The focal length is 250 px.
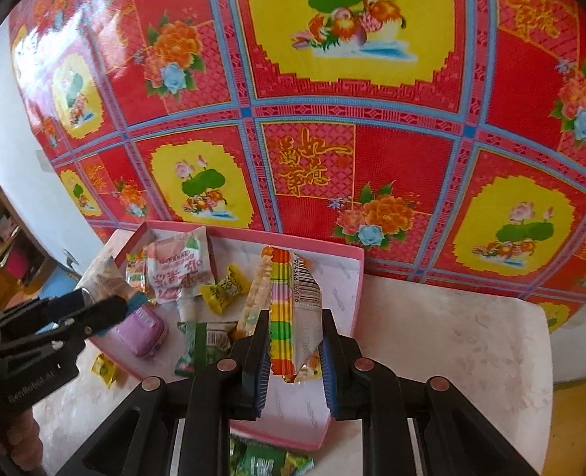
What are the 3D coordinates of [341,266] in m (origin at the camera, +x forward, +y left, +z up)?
(0.235, -0.047, -0.027)

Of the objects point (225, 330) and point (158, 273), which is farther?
point (158, 273)

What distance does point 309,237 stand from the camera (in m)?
0.231

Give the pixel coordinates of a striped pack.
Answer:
(295, 301)

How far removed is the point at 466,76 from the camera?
9.0 cm

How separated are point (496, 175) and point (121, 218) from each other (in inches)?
17.54

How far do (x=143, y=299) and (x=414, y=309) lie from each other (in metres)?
0.223

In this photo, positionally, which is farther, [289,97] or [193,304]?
[193,304]

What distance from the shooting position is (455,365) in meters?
0.155

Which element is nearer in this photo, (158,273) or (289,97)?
(289,97)

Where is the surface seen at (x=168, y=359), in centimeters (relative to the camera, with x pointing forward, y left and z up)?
(19.0, 11.6, -11.1)

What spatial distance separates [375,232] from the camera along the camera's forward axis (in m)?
0.201

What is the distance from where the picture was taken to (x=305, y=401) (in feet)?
0.519

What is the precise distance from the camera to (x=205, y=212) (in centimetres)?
25.2

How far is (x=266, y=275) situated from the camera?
0.722 feet

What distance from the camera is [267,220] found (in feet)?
0.758

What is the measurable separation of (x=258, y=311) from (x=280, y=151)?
0.124 m
